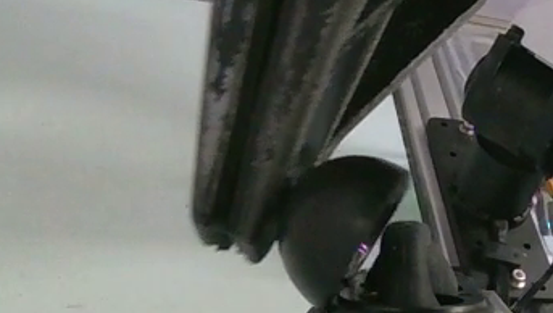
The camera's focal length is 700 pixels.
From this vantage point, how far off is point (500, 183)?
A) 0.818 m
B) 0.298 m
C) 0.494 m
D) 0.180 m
C) 0.494 m

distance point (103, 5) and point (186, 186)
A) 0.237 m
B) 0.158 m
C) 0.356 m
A) 0.237 m

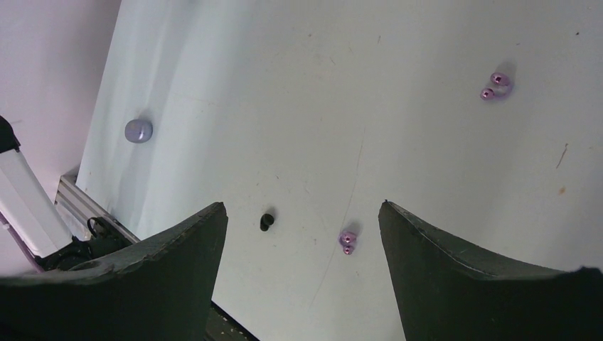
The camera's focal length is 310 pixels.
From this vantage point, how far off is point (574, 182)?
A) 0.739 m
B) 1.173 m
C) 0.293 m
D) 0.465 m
C) 0.293 m

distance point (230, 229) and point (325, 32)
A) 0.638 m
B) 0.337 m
B) 0.337 m

